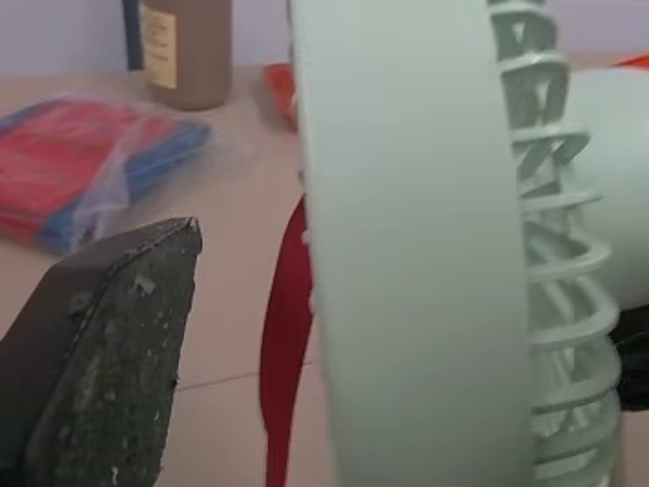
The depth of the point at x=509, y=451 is 3.5 inches.
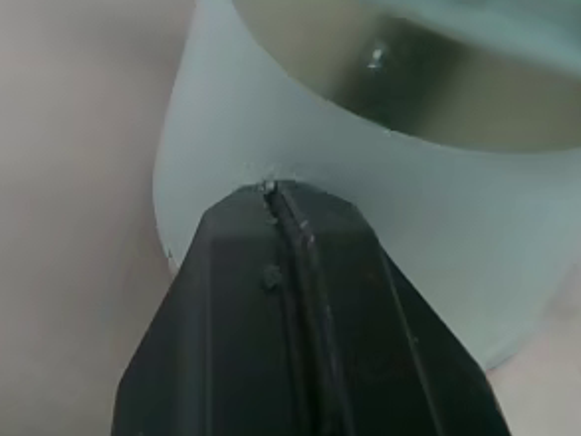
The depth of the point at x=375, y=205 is 3.8 inches.
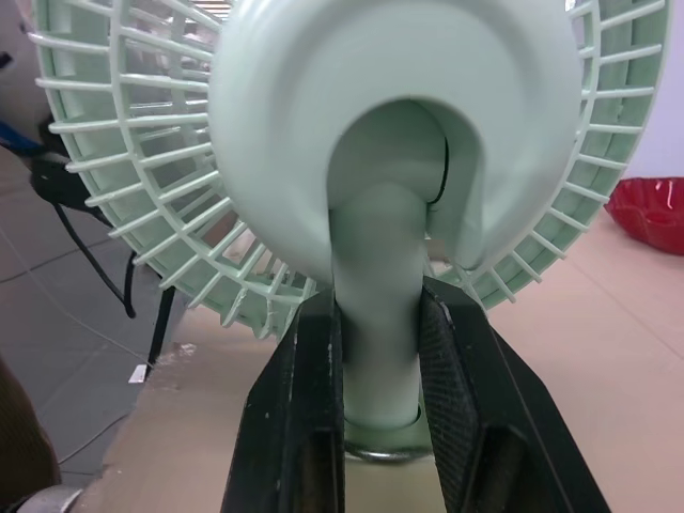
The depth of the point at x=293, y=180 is 2.4 inches.
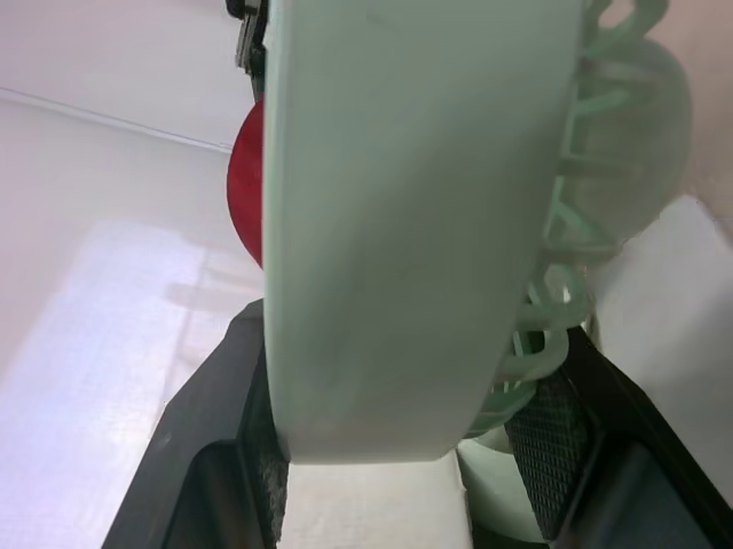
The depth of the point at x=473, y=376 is 2.4 inches.
